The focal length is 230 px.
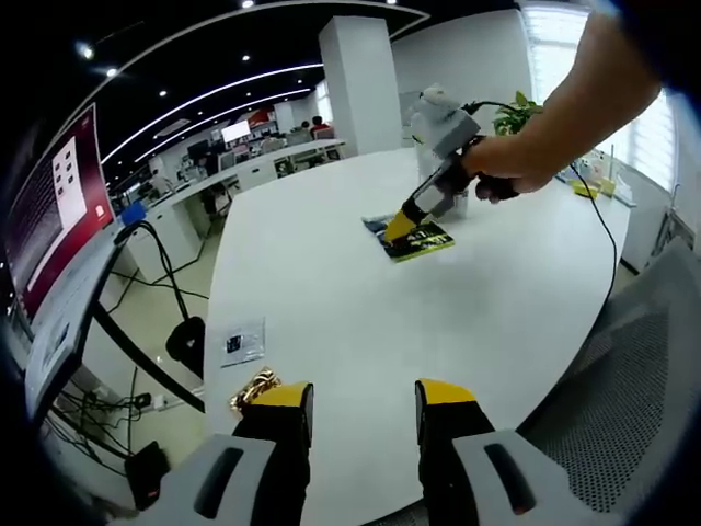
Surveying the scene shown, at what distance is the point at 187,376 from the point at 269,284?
4.357 feet

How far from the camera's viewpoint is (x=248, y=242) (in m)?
0.470

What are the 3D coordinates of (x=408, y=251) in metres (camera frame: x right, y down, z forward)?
(0.072, -0.040, 0.348)

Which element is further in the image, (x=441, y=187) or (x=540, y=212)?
(x=540, y=212)

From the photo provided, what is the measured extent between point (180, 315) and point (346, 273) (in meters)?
1.953

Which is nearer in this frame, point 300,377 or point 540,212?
point 300,377

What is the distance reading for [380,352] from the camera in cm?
22.4

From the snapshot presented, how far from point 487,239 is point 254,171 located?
2.295m

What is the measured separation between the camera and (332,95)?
7.767ft

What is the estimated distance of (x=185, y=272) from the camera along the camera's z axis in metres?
2.067

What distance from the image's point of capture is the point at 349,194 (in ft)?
1.982

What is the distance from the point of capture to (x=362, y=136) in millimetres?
2453

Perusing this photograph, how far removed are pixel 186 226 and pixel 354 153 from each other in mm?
2231

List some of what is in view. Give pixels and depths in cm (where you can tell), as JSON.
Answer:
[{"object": "small flat packet", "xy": [244, 342], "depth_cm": 25.2}, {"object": "sachet", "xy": [409, 237]}]

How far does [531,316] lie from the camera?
0.218 metres

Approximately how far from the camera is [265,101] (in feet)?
14.921

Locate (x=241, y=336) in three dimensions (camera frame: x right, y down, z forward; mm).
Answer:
(-152, 75, 260)

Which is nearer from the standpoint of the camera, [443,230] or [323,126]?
[443,230]
